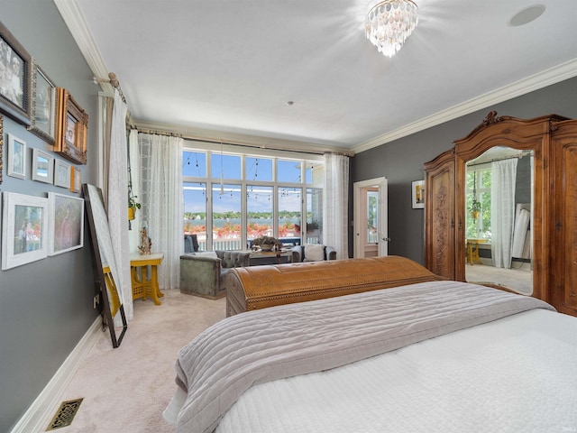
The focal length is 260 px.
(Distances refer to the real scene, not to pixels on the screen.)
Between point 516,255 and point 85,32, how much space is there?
14.4ft

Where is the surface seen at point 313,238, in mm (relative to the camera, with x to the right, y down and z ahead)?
(554, 493, 5809)

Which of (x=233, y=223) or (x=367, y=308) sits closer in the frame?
(x=367, y=308)

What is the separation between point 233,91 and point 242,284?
254 cm

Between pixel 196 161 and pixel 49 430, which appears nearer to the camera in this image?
pixel 49 430

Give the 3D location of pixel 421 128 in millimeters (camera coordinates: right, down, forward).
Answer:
(2143, -1417, 4191)

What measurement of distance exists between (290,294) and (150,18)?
2.34 metres

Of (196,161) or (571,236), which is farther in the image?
(196,161)

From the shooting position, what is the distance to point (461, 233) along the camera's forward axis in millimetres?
3023

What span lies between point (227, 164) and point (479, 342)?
4.73 metres

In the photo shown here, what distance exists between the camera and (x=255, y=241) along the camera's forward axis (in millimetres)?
4777

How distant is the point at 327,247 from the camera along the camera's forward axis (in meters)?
5.17

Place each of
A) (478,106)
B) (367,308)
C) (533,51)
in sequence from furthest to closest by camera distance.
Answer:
(478,106), (533,51), (367,308)

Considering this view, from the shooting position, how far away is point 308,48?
7.77ft

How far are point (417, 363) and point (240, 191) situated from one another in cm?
460

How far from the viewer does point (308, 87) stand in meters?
3.10

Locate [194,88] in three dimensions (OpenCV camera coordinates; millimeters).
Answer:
(-1131, -1532, 3123)

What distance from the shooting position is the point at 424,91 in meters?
3.19

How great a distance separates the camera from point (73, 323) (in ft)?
6.64

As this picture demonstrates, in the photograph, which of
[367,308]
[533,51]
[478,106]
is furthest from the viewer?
[478,106]

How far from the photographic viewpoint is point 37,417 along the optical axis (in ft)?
4.74

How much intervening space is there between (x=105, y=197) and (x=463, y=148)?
4.03m

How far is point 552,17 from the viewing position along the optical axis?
1999 mm
